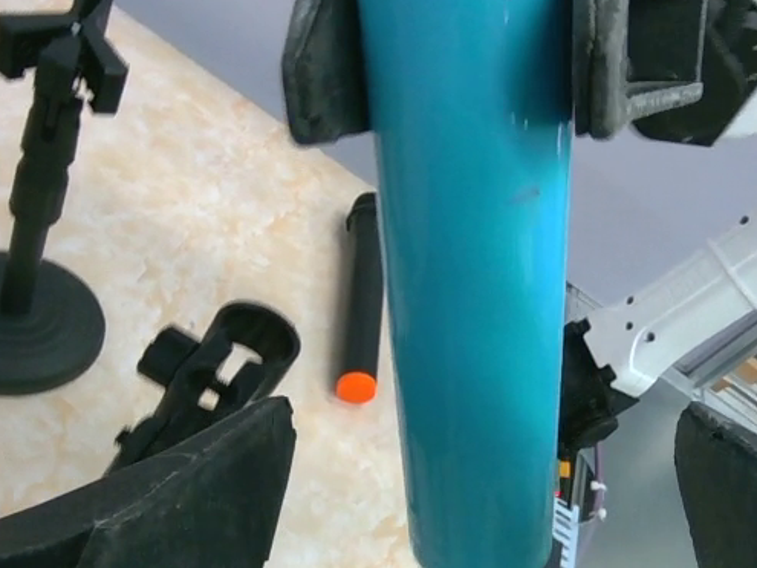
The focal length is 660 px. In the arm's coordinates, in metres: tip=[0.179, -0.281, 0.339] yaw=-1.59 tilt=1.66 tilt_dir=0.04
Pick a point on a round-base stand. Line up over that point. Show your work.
Round-base stand: at (0, 354)
Where the gripper would land: below the image
Gap right in the image ≈ -0.165 m
Gap up in the image ≈ 0.187 m
Image right, in the arm's axes = (cos(yaw), sin(yaw)) = (cos(-1.59), sin(-1.59)) = (-0.019, -1.000)
Image up, in the arm's axes = (-sin(yaw), cos(yaw)) = (1.000, -0.019)
Move = gap right × image right + gap up × image up = -0.165 × (-0.019, -1.000) + 0.187 × (1.000, -0.019) = (0.190, 0.161) m
Goal = tip + move = (0.179, -0.281) + (0.190, 0.161) = (0.369, -0.120) m
Distance to move = √(0.190² + 0.161²) = 0.249 m
Already lined up (within 0.02 m)? 0.249 ≥ 0.02, so no
